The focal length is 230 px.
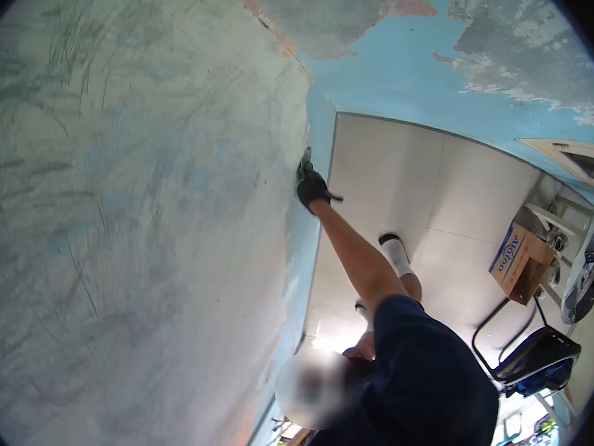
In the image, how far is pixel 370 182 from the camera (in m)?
1.099

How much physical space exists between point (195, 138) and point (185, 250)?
12.0 centimetres

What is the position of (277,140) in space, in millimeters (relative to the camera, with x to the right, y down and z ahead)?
(-35, -156, 412)

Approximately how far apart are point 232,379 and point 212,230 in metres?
0.394

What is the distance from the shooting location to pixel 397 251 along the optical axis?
1.156 m

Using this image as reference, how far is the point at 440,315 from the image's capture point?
1.260m

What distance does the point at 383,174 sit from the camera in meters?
1.056

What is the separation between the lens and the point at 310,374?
1.613m

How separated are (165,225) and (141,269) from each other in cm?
4.9

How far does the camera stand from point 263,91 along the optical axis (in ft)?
1.021

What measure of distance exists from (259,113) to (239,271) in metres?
0.260

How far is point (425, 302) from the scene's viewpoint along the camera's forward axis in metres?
1.255

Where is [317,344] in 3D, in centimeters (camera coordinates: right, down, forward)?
(17.0, 95.1, 161.7)

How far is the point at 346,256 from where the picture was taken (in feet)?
1.505

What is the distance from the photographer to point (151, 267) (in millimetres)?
181

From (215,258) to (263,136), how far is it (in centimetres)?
20.8

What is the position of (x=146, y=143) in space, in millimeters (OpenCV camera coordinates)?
(-121, -66, 147)

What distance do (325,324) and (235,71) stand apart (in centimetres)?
174.2
